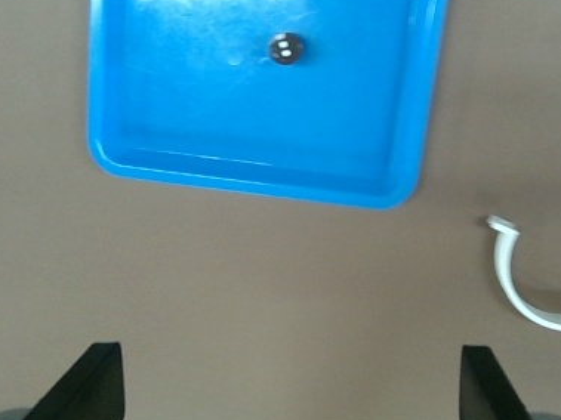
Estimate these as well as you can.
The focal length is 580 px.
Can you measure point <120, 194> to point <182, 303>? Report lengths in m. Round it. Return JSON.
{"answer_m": 0.14}

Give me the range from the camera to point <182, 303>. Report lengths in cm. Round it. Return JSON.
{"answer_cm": 66}

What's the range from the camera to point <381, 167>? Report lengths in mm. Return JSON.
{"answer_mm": 589}

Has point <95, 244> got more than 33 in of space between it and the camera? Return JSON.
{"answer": false}

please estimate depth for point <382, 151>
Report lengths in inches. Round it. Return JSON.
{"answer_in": 23}

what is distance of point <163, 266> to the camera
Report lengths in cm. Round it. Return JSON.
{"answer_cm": 65}

